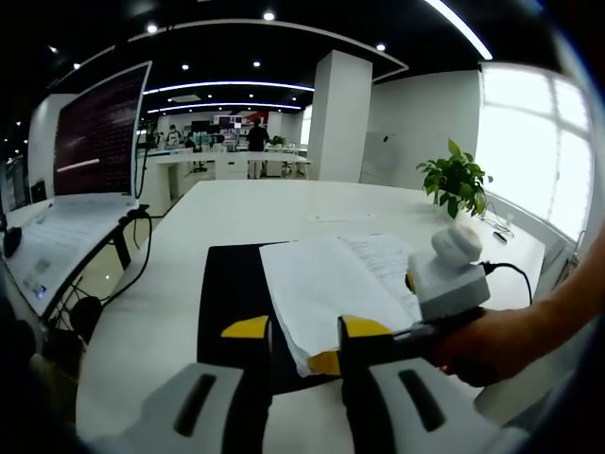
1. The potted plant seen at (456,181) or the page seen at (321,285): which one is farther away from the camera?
Looks like the potted plant.
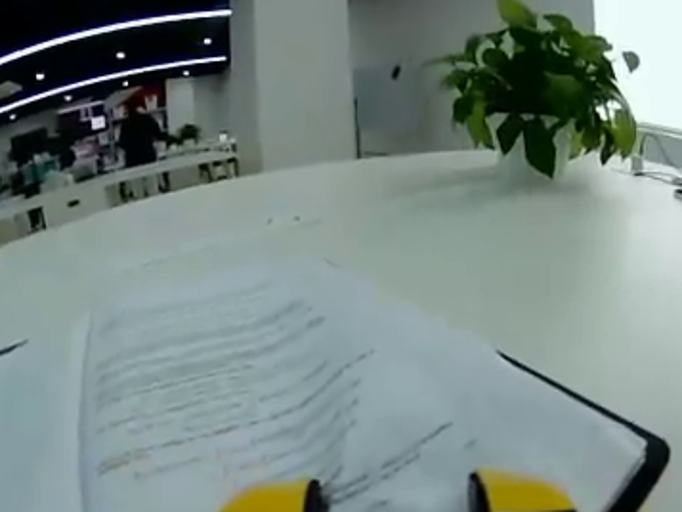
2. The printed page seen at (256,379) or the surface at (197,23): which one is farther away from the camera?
Looks like the surface at (197,23).
